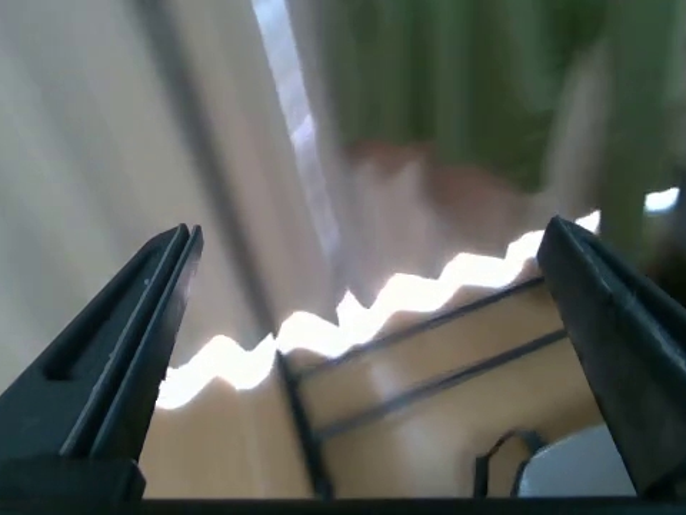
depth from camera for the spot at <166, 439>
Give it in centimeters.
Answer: 100.0
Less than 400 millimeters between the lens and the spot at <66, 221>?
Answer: No.
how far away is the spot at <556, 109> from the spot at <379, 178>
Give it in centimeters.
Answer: 37.0
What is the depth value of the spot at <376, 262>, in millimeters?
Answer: 1074
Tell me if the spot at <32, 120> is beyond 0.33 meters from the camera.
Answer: Yes.
